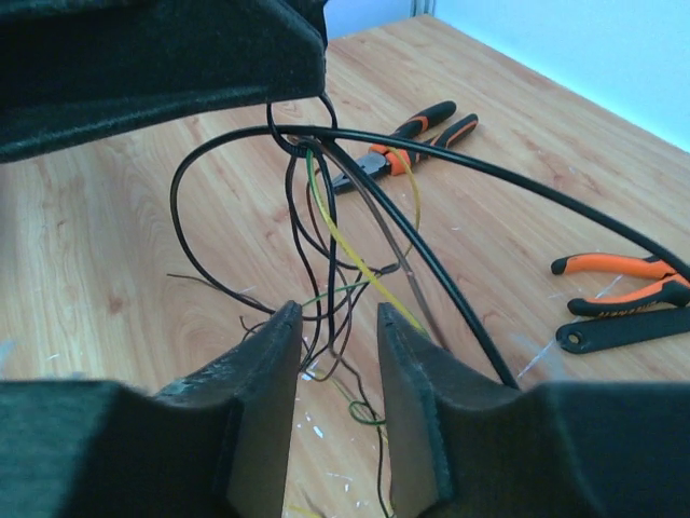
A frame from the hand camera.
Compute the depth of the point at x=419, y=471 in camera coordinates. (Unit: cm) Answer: It's 7.7 cm away.
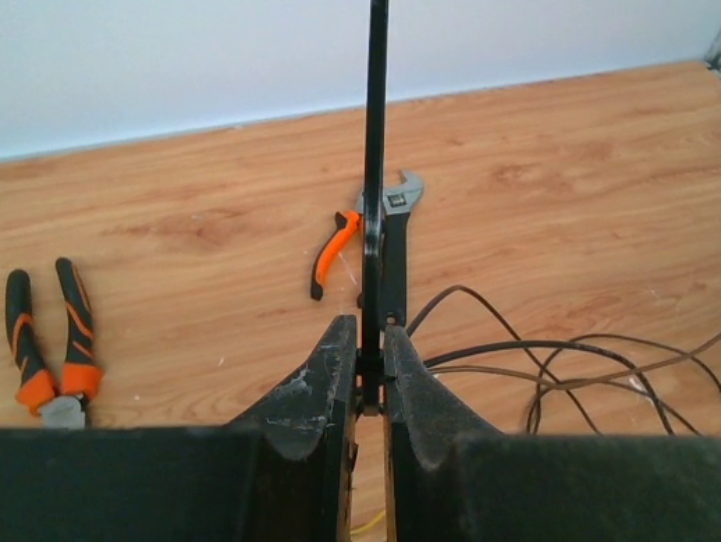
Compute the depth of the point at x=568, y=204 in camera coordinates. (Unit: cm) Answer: It's 54.0 cm away.
